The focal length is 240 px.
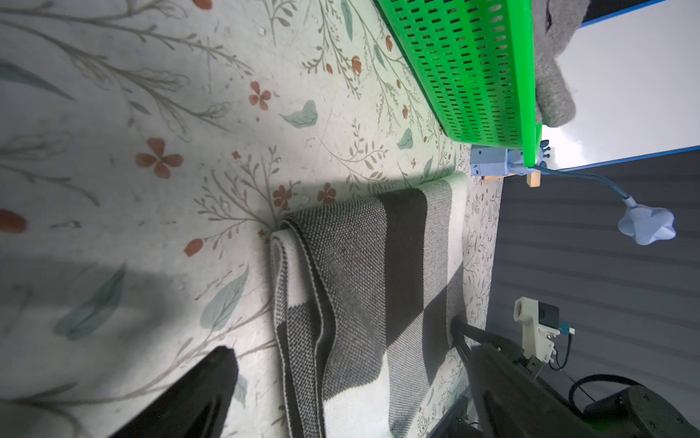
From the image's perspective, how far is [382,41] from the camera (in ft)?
0.656

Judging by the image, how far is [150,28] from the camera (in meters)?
0.090

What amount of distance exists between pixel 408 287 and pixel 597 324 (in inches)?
25.05

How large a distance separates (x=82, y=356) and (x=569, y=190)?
86.1cm

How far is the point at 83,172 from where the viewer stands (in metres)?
0.080

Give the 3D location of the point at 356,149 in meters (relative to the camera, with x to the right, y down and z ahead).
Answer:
(0.005, -0.049, 0.186)

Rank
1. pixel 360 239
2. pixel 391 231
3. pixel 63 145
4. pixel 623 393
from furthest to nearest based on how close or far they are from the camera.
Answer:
pixel 623 393 > pixel 391 231 > pixel 360 239 > pixel 63 145

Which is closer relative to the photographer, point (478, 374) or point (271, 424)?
point (478, 374)

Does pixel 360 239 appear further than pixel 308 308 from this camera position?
Yes

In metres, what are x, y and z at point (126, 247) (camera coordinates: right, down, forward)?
(-0.082, 0.010, 0.090)

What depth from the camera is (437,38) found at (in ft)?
0.608

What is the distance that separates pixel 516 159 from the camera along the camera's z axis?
1.247ft

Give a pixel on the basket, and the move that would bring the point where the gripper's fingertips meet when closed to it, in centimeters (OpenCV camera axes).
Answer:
(473, 68), offset (9.9, -16.3, 10.2)

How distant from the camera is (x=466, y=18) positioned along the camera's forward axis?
161 millimetres

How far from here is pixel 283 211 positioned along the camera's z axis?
14.1 centimetres

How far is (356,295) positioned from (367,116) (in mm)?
126

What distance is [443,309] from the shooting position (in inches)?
12.31

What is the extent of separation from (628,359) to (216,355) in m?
0.811
